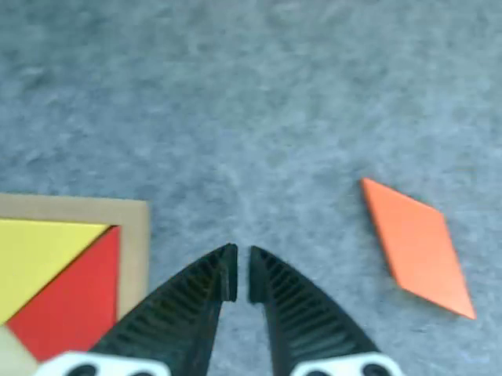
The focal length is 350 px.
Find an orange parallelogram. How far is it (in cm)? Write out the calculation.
Pixel: (416, 247)
Edges: (387, 259), (450, 238)
Apparent size = √((450 - 387)² + (259 - 238)²) = 66 px
Actual size ≈ 2.8 cm
Depth = focal length × actual size / apparent size = 350 × 2.8 / 66 = 14.8 cm
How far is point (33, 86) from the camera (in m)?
0.160
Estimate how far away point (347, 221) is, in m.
0.155
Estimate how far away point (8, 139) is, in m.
0.162
